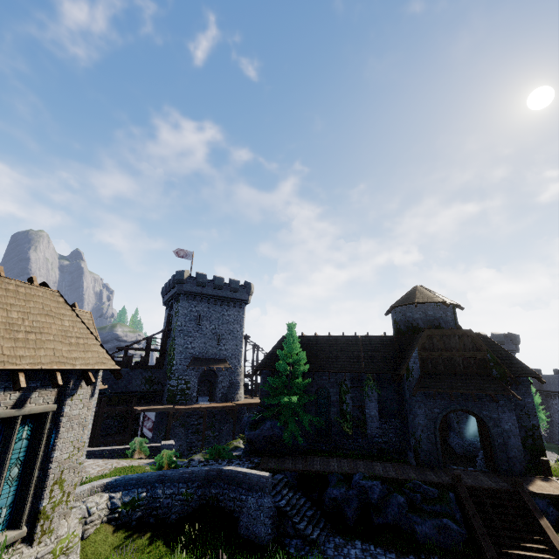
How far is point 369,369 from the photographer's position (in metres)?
23.3

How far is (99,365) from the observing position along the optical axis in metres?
11.8

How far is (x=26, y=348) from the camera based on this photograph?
9.47 metres

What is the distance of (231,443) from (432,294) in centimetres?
2490

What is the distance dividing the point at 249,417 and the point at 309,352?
7.65m

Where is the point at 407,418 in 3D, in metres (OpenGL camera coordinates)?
(9.71, -10.57, -21.20)

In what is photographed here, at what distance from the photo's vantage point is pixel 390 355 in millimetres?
24031

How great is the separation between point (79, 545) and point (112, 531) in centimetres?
240

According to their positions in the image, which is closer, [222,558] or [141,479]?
[222,558]

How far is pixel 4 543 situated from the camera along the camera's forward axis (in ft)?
19.7

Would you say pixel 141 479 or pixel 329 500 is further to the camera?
pixel 329 500

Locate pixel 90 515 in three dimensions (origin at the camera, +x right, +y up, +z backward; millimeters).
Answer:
(-8293, -10362, -12258)

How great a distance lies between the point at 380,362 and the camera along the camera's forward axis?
23719 millimetres

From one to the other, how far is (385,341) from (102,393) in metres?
31.7

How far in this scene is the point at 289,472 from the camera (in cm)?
1758

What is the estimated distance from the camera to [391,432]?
21781mm

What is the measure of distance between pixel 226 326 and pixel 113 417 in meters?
17.0

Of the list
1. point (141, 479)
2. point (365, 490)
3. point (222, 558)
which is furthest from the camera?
point (365, 490)

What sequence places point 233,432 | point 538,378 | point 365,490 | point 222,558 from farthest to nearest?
point 233,432
point 538,378
point 365,490
point 222,558

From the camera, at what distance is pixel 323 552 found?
12.9m

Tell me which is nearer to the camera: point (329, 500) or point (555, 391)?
point (329, 500)

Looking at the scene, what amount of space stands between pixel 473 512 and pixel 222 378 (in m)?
30.1

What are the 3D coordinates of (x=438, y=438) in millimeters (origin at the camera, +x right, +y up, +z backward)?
(10578, -10520, -18547)
